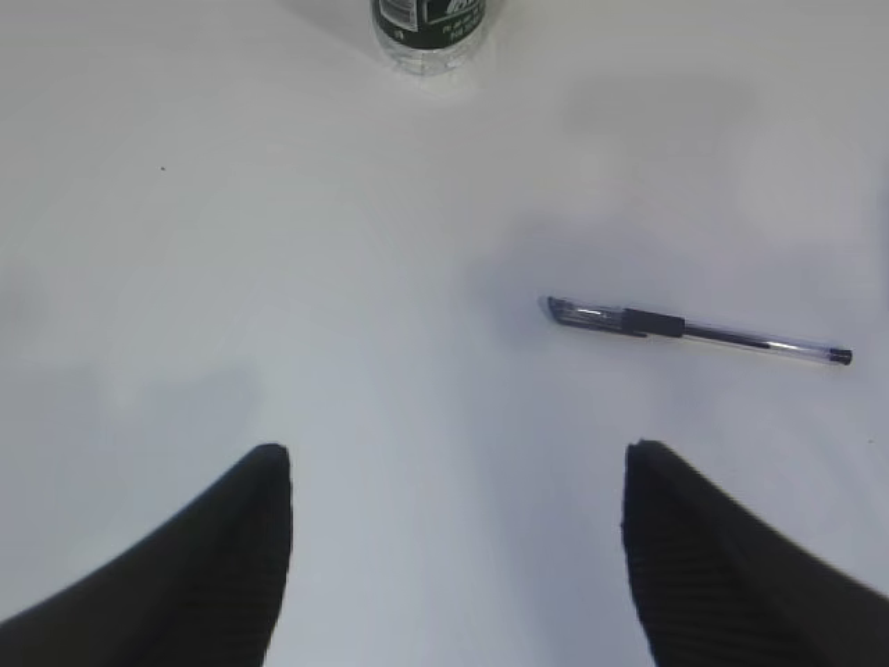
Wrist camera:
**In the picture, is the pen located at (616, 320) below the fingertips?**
no

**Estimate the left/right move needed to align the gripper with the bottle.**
left: 0.011 metres

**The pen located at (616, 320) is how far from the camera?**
0.340 metres

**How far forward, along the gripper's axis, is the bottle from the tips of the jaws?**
0.267 metres

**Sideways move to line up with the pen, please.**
right: 0.081 metres

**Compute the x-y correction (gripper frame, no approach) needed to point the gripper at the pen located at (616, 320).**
right: 0.081 metres, down: 0.054 metres

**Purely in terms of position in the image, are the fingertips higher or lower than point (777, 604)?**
higher

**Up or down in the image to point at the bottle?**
up

